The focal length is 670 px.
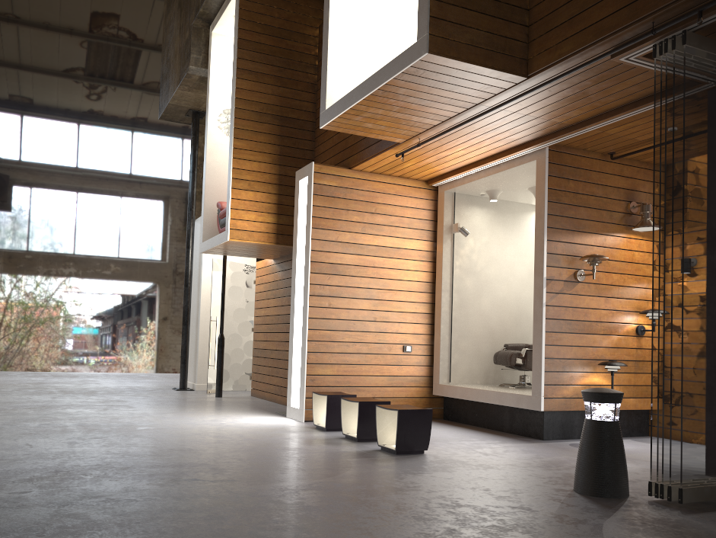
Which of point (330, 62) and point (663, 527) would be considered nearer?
point (663, 527)

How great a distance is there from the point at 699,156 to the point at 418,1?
90.1 inches

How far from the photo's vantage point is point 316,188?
319 inches

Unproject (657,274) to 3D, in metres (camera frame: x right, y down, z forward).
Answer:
(1.96, 0.04, 4.46)

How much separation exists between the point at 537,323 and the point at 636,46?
3023mm

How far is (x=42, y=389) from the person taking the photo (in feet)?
36.1

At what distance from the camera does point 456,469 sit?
510cm

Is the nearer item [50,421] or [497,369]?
[50,421]

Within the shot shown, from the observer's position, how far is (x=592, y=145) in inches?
279

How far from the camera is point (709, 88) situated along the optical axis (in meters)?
4.48

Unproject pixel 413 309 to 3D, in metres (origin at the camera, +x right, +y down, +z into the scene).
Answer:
(0.70, 0.51, 8.56)

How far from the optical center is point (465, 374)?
8.61 metres

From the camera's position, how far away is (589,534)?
3.41m

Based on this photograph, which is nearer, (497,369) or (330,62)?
(330,62)

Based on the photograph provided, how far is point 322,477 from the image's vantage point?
4612 mm

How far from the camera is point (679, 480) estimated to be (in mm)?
4200

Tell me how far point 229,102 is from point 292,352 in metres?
4.38

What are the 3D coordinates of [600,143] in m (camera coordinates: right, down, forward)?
(2.49, -1.28, 7.04)

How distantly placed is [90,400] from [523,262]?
637 cm

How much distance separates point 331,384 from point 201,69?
5661mm

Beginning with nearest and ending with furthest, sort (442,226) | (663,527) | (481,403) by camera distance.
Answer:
(663,527)
(481,403)
(442,226)

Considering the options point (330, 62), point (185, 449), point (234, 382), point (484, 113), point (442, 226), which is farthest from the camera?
point (234, 382)

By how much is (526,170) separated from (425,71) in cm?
265
